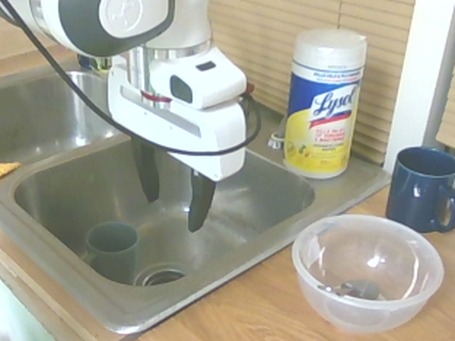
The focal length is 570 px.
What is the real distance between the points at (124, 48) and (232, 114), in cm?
12.6
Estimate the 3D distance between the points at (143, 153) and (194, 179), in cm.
9.4
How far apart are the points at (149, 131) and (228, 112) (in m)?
0.122
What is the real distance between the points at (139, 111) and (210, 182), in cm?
11.5
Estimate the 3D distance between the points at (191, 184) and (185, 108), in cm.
10.1
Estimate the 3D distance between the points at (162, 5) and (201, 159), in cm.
16.0
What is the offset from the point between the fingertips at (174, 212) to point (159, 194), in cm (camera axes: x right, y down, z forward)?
-2.0, -2.4, 2.5
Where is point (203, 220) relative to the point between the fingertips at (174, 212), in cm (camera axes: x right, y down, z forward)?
3.6, 1.2, -3.4
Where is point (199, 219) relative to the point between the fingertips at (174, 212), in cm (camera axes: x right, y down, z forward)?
3.1, 1.1, -4.2
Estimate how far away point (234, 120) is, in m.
0.562
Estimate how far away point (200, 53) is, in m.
0.559
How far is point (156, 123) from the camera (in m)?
0.627
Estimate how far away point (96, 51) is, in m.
0.482
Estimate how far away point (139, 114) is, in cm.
64.6
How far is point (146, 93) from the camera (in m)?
0.596
